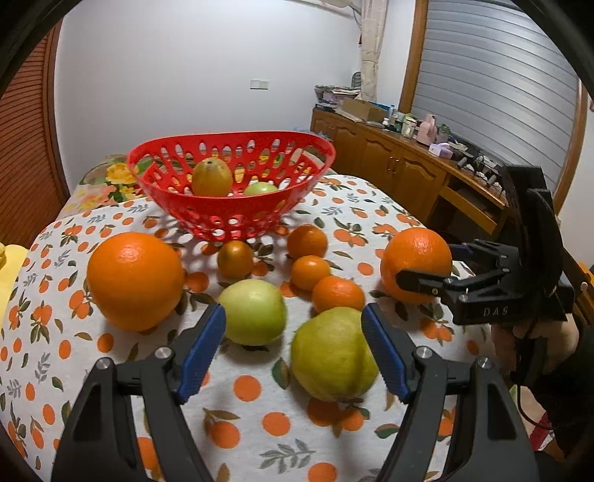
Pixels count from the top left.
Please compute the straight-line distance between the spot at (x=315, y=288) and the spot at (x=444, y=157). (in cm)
About 145.3 centimetres.

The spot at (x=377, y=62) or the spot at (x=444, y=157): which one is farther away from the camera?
The spot at (x=377, y=62).

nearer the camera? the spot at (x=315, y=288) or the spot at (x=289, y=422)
The spot at (x=289, y=422).

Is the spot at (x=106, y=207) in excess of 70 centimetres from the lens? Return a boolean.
False

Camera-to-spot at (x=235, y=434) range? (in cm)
About 11.2 centimetres.

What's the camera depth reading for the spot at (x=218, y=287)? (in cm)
About 21.0 centimetres.

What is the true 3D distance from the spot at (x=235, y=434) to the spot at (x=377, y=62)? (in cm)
About 242.8 centimetres.

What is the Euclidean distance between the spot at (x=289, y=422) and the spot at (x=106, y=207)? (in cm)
About 40.3 centimetres.

